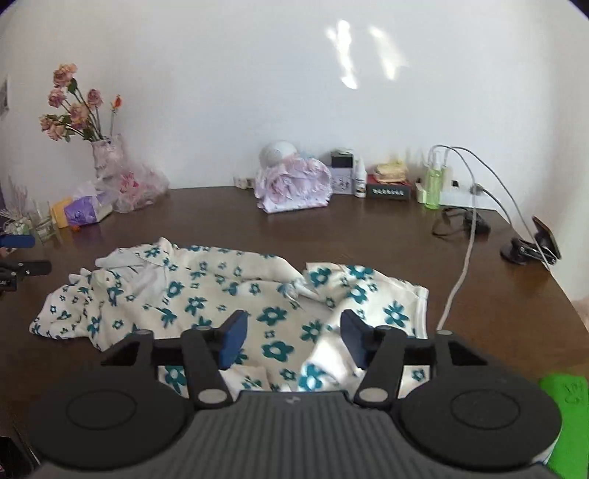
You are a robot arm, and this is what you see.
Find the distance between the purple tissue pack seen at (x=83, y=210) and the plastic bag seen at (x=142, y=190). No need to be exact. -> Around 20cm.
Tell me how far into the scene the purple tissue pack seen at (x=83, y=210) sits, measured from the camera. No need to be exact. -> 63cm or so.
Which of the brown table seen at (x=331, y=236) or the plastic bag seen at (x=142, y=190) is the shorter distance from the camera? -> Going with the brown table.
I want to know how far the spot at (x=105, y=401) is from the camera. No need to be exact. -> Somewhere near 4cm.
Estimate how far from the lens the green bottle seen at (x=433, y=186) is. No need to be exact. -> 54cm or so.
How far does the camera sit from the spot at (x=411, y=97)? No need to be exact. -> That's 57cm.
